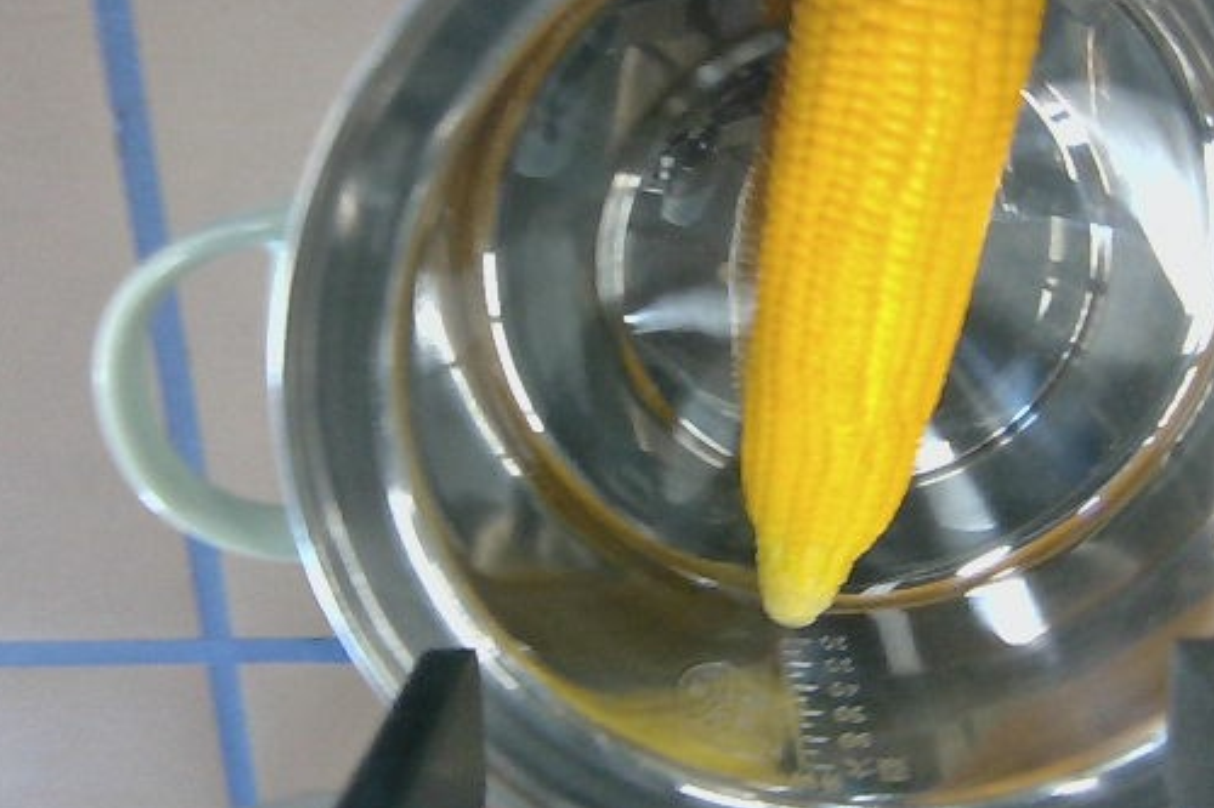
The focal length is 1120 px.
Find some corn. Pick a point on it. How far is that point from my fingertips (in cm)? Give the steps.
Where the fingertips would meet: at (814, 669), depth ≈ 16.0 cm
Corn: at (918, 13), depth ≈ 22.0 cm
Ahead = object depth − fingertip depth = 22.0 − 16.0 = 6.0 cm
Right of the fingertips ≈ 2.5 cm
Down from the fingertips ≈ -10.7 cm
Straight-line distance = √(ahead² + right² + down²) = √(6.0² + 2.5² + (-10.7)²) = 12.5 cm
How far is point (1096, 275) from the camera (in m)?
0.300
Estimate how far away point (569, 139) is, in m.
0.275
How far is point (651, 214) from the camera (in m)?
0.292
